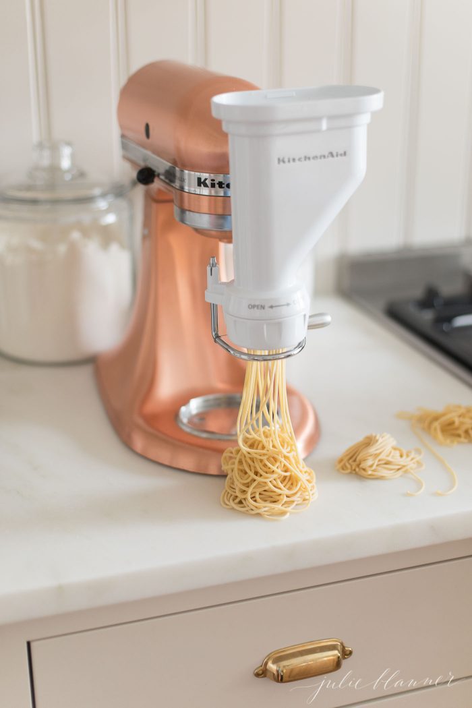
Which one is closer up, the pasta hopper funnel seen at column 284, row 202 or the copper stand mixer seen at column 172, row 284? pasta hopper funnel
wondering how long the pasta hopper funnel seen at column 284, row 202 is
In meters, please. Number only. 0.204
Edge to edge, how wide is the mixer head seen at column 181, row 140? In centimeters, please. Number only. 11.9
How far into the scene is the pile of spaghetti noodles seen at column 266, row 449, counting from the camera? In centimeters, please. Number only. 101.5
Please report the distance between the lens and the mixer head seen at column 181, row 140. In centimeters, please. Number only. 99.5
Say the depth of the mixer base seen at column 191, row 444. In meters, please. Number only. 1.071
